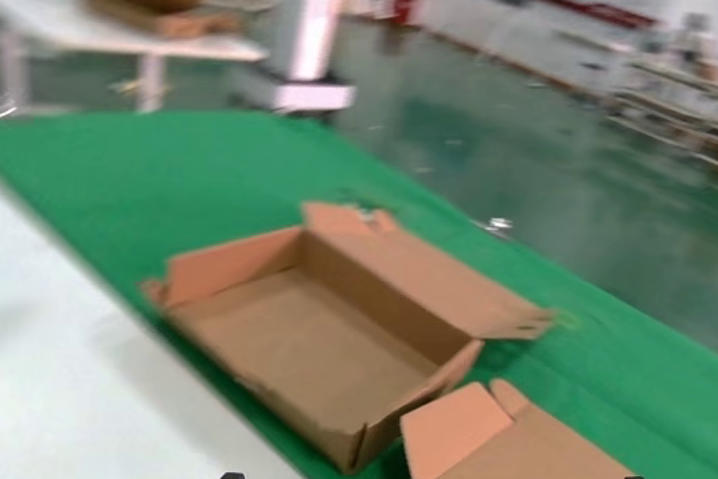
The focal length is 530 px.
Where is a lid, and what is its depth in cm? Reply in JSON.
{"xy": [433, 279], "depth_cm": 65.7}
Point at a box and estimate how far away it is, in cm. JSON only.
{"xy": [343, 319], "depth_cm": 55.8}
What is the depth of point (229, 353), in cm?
45.9
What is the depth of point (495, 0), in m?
6.642
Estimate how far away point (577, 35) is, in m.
6.276
